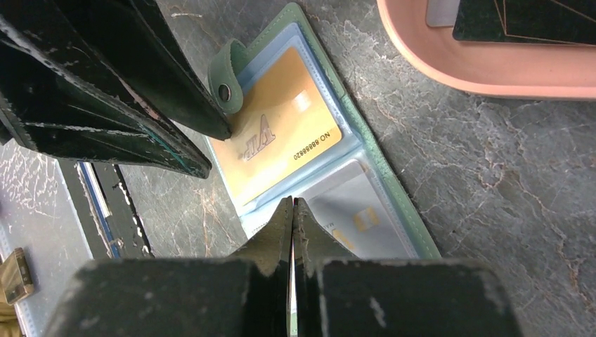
If I'm looking through this camera, how far away is the spot at pixel <69, 201> (millimeters)? Use a full sentence. The scene depth at the spot at pixel <69, 201> is 363 millimetres.
What's the as-the-crow-flies distance from the spot at pixel <79, 249> to the spot at pixel <579, 17> (millimeters)? Use a full sentence. The real-world distance between the spot at pixel <79, 249> and the spot at pixel <579, 17> is approximately 468 millimetres.
Now determine: the spot at pixel <96, 285> or the spot at pixel <579, 17>, which is farther from the camera? Use a full sentence. Of the spot at pixel <96, 285> and the spot at pixel <579, 17>, the more distant from the viewpoint is the spot at pixel <579, 17>.
